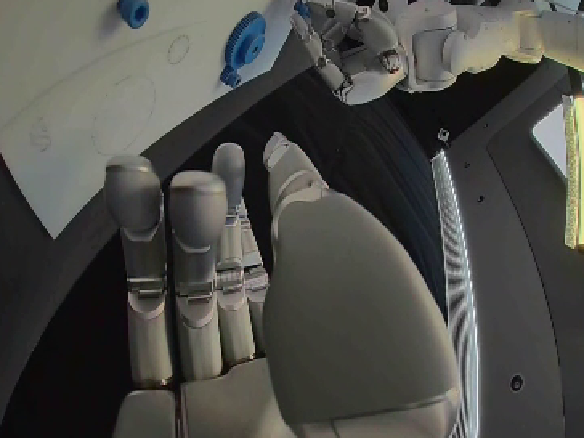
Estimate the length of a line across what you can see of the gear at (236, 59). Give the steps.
Actual size ~ 7.7 cm
Endpoints: (224, 84), (259, 15)
Size in the image = sqrt((259 - 224)**2 + (84 - 15)**2) = 77 px
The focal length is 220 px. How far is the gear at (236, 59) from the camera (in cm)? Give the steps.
Depth = focal length * actual size / size in the image = 220 * 7.7 / 77 = 22.0 cm
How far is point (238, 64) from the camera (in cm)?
22.2
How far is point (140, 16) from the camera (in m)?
0.07
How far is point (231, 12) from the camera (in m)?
0.16
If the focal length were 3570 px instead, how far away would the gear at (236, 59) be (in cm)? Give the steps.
Depth = focal length * actual size / size in the image = 3570 * 7.7 / 77 = 357.0 cm
